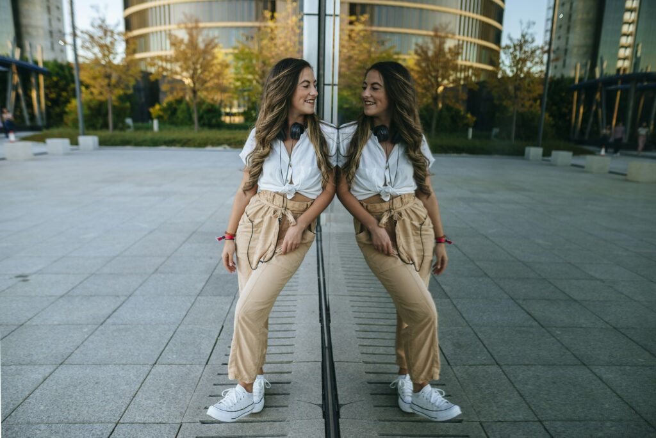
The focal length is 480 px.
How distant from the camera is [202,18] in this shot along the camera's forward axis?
5162 centimetres

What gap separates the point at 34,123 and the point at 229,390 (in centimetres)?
4085

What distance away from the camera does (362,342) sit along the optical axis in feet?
11.1

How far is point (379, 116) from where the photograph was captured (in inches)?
99.7

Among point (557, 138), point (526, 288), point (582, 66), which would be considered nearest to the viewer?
point (582, 66)

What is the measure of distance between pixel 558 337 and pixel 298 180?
6.10 ft

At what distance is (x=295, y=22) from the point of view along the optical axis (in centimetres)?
1188

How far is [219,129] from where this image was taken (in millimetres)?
33562

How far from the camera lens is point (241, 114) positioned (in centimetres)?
3325

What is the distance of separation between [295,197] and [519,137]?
1.18 meters

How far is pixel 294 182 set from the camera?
2.60 m

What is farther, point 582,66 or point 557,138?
point 557,138

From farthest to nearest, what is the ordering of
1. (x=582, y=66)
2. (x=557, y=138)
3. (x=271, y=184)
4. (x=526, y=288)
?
(x=526, y=288) > (x=271, y=184) > (x=557, y=138) > (x=582, y=66)

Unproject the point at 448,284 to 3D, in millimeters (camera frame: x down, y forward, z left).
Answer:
(656, 4816, -1201)

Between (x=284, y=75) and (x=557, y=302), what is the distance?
2.58 m

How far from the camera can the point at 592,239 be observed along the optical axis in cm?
254

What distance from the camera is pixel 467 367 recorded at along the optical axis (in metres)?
3.15

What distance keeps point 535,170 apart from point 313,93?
52.8 inches

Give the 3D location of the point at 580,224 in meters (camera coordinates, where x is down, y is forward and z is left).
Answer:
(0.03, 2.93, -1.54)

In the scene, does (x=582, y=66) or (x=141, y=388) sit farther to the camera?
(x=141, y=388)

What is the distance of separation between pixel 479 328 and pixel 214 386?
2035 mm

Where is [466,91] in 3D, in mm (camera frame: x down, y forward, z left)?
(-671, 2541, -728)
